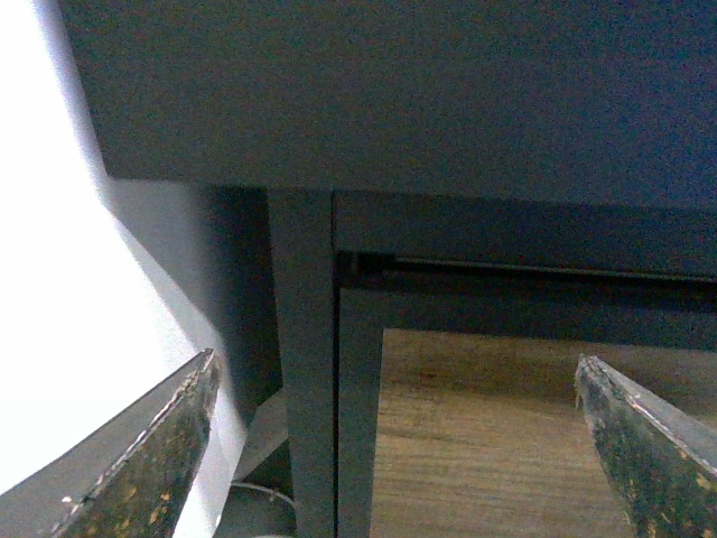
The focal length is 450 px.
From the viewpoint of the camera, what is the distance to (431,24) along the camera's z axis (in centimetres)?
15.9

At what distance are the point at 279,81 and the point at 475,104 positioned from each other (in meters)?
0.077

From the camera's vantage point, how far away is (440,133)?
0.179m

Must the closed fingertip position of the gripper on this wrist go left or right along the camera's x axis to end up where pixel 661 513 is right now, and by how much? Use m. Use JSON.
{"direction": "right", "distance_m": 0.043}

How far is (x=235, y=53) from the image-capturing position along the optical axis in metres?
0.169

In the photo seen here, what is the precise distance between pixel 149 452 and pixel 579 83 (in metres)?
0.180

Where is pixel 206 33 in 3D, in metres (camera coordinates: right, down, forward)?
(-0.057, -0.091, 0.167)

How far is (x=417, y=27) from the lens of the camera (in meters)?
0.159

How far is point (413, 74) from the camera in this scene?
16.8 centimetres

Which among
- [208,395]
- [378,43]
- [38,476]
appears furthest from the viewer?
[378,43]

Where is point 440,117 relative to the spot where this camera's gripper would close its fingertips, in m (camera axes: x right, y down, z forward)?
(0.024, -0.083, 0.074)

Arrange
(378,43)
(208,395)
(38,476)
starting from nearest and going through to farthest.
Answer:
(38,476) → (208,395) → (378,43)

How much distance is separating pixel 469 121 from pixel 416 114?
0.070ft

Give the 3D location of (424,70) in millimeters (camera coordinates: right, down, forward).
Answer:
(25, -76, 167)

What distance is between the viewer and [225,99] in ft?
0.586

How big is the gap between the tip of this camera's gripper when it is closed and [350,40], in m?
0.124

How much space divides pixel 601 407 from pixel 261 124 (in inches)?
6.10

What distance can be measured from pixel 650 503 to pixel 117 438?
0.301ft

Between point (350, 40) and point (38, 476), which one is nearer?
point (38, 476)

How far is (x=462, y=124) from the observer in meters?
0.176

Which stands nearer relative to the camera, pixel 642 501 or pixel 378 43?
pixel 642 501

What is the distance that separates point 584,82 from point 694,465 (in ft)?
0.468

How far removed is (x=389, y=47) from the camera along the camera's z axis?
0.164 meters

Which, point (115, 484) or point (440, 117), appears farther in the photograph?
point (440, 117)

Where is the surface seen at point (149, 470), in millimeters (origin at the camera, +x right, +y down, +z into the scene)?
(-34, 32, 73)

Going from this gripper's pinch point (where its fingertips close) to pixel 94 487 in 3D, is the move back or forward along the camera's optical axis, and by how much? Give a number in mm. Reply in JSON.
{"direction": "back", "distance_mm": 40}

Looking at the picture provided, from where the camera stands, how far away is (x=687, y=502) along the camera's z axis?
7.1 centimetres
